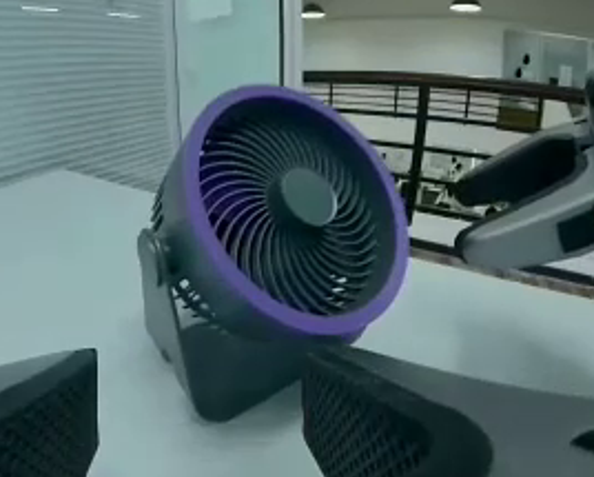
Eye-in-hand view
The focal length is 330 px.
Comparing the fan at (291, 236) and the surface at (27, 72), the smaller distance from the camera belongs to the fan at (291, 236).
Relative to the camera, the surface at (176, 256) sits at a depth of 15.5 centimetres.
Ranking the surface at (60, 154) and the surface at (444, 45) by depth, the farther comes out as the surface at (444, 45).
The z-distance from the camera to the surface at (490, 25) is 268.4 centimetres.
In this image, the depth of the surface at (36, 18) is roughly 50.5 centimetres.
The direct distance between the surface at (27, 72) and the fan at (291, 236) works out to 77.7 centimetres.
Judging by eye, the surface at (80, 145) is 72.9 centimetres from the camera.
